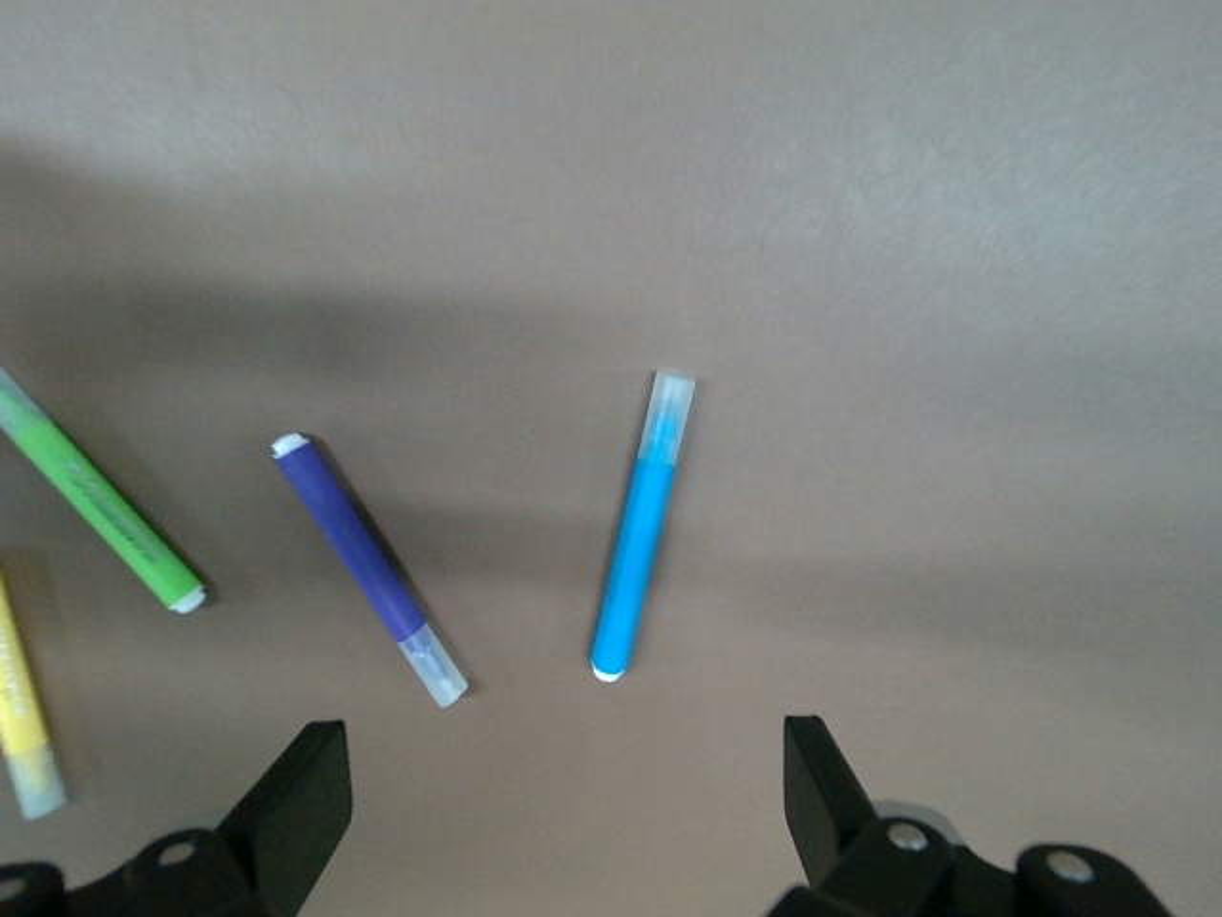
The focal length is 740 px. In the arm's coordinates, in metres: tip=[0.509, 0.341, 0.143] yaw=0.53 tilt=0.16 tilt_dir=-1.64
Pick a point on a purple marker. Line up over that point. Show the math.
Purple marker: at (369, 568)
Spot straight below the gripper: (617, 522)
Gap right in the picture ≈ -0.103 m
Gap up in the picture ≈ -0.020 m
Picture right, in the arm's axes = (cos(yaw), sin(yaw)) = (cos(0.53), sin(0.53)) = (0.863, 0.506)
Picture up, in the arm's axes = (-sin(yaw), cos(yaw)) = (-0.506, 0.863)
Move = gap right · picture right + gap up · picture up = -0.103 · (0.863, 0.506) + (-0.020) · (-0.506, 0.863) = (-0.079, -0.069) m
Goal = tip + move = (0.509, 0.341) + (-0.079, -0.069) = (0.430, 0.272) m
Length of the move = √((-0.079)² + (-0.069)²) = 0.105 m
Already lined up (within 0.02 m)? 0.105 ≥ 0.02, so no
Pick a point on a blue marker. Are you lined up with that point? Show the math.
Blue marker: at (642, 532)
Spot straight below the gripper: (617, 522)
Gap right in the picture ≈ 0.010 m
Gap up in the picture ≈ -0.002 m
Picture right, in the arm's axes = (cos(yaw), sin(yaw)) = (cos(0.53), sin(0.53)) = (0.863, 0.506)
Picture up, in the arm's axes = (-sin(yaw), cos(yaw)) = (-0.506, 0.863)
Move = gap right · picture right + gap up · picture up = 0.010 · (0.863, 0.506) + (-0.002) · (-0.506, 0.863) = (0.010, 0.003) m
Goal = tip + move = (0.509, 0.341) + (0.010, 0.003) = (0.519, 0.344) m
Length of the move = √(0.010² + 0.003²) = 0.010 m
Lined up (within 0.02 m)? 0.010 < 0.02, so yes
